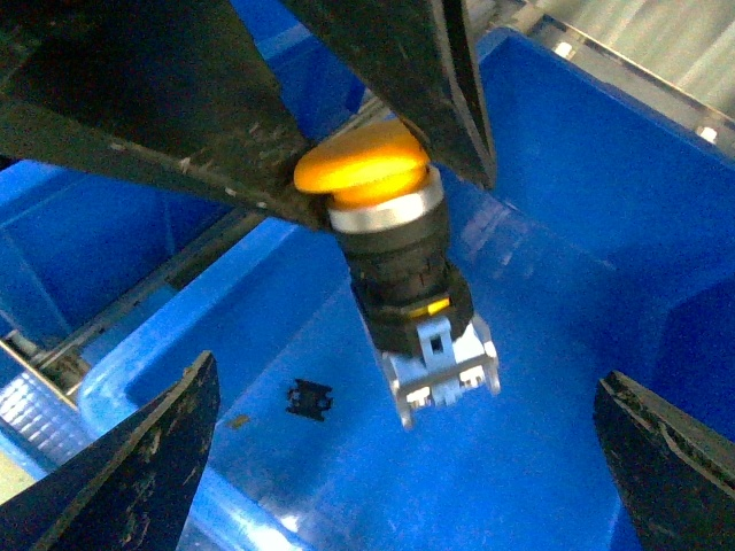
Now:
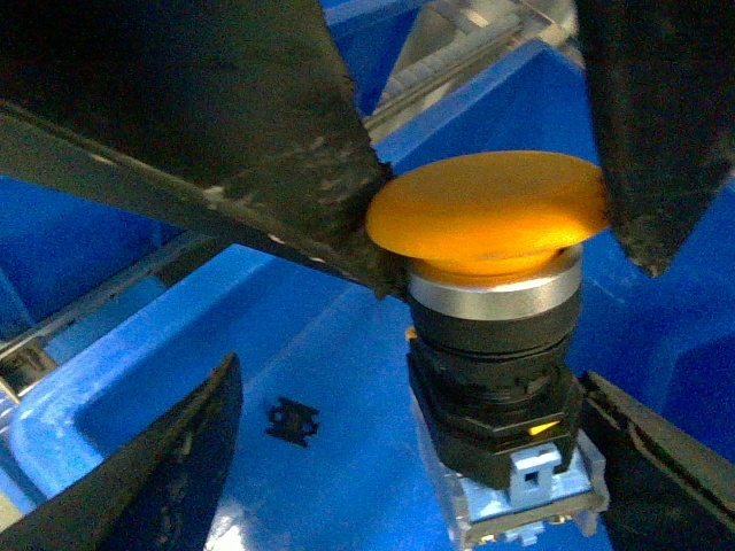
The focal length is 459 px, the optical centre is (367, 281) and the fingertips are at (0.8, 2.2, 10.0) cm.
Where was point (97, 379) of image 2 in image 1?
[139, 359]
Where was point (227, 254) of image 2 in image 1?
[234, 251]
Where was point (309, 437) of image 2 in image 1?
[325, 412]
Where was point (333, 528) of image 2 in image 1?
[358, 487]
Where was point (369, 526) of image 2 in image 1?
[387, 481]
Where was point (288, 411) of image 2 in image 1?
[304, 390]
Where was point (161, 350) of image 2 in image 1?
[189, 335]
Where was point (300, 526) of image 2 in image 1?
[323, 488]
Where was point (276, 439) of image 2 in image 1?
[296, 416]
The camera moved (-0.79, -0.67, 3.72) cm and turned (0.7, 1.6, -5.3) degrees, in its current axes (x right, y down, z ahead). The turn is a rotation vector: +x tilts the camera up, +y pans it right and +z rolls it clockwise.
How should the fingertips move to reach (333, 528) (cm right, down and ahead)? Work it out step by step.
In image 1: (358, 487)
Lens distortion: small
With the camera's turn undone = (358, 487) rotated by (-0.7, -1.6, 5.3) degrees = (326, 492)
Disparity in y = 492 − 528 = -36 px
Pixels from centre = 492 − 281 = 211 px
Depth = (focal length × move down − pixels from centre × move ahead) ÷ disparity = (459 × (-0.67) − 211 × 3.72) ÷ (-36) = (-307.53 − 784.92) ÷ (-36) = -1092.45 ÷ (-36) = 30.3 cm
Right of the camera ≈ -2.3 cm
Down from the camera ≈ 16.5 cm
From the fingertips = (right, down, depth) − fingertips = (-2.3, 16.5, 30.3) − (0.8, 2.2, 10.0) = (-3.1, 14.3, 20.3) cm
Between the fingers? no
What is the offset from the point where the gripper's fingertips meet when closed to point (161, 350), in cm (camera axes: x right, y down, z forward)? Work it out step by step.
In image 1: (189, 335)
Lens distortion: small
With the camera's turn undone = (189, 335) rotated by (-0.7, -1.6, 5.3) degrees = (169, 324)
Disparity in y = 324 − 350 = -26 px
Pixels from centre = 324 − 281 = 43 px
Depth = (focal length × move down − pixels from centre × move ahead) ÷ disparity = (459 × (-0.67) − 43 × 3.72) ÷ (-26) = (-307.53 − 159.96) ÷ (-26) = -467.49 ÷ (-26) = 18.0 cm
Right of the camera = (x − centre x) × depth ÷ focal length = (161 − 367) × 18.0 ÷ 459 = -8.1 cm
Down from the camera = (y − centre y) × depth ÷ focal length = (350 − 281) × 18.0 ÷ 459 = 2.7 cm
From the fingertips = (right, down, depth) − fingertips = (-8.1, 2.7, 18.0) − (0.8, 2.2, 10.0) = (-8.9, 0.5, 8.0) cm
Between the fingers? no
